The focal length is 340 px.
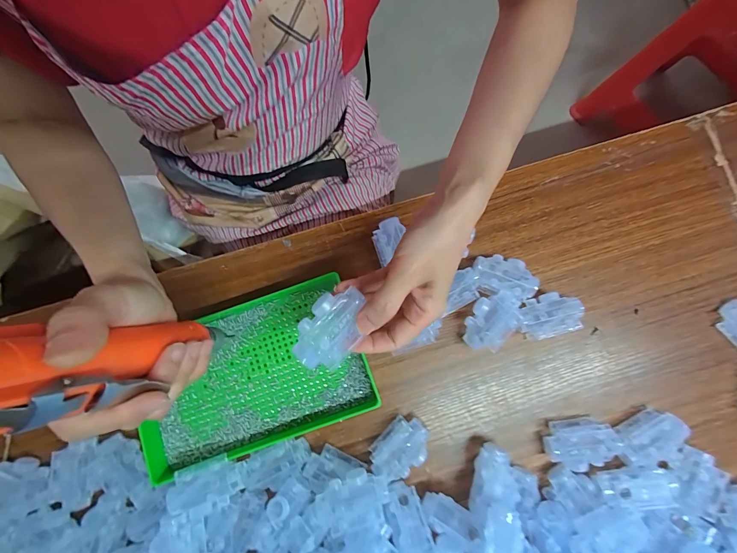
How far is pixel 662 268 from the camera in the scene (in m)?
0.388

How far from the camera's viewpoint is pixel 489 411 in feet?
1.232

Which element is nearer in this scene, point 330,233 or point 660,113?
point 330,233

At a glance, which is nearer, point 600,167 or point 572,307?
point 572,307

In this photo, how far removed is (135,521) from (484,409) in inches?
15.23

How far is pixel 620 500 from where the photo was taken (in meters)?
0.328

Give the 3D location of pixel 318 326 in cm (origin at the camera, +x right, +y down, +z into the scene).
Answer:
(-3.8, 3.9, 26.0)

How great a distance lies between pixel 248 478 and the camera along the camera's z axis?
35.0cm

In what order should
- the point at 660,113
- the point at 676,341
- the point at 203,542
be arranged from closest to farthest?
the point at 203,542
the point at 676,341
the point at 660,113

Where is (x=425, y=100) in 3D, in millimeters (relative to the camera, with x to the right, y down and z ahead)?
(92, -286, 548)

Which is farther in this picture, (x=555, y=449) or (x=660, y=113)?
(x=660, y=113)

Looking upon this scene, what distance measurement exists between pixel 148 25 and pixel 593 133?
125.4cm

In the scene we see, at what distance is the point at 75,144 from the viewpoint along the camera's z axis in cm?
30.2

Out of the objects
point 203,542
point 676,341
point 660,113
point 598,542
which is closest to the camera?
point 598,542

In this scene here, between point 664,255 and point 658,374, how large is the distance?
13.6 cm

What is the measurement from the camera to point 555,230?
401mm

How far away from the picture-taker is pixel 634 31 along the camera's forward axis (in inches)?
46.46

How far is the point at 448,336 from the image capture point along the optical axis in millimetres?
390

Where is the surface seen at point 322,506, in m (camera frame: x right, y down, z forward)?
(-0.044, 0.219, 0.321)

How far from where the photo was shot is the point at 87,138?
32.2cm

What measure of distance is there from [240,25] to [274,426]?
35.8cm

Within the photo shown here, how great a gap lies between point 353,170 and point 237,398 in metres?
0.350

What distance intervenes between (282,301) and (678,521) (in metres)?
0.464
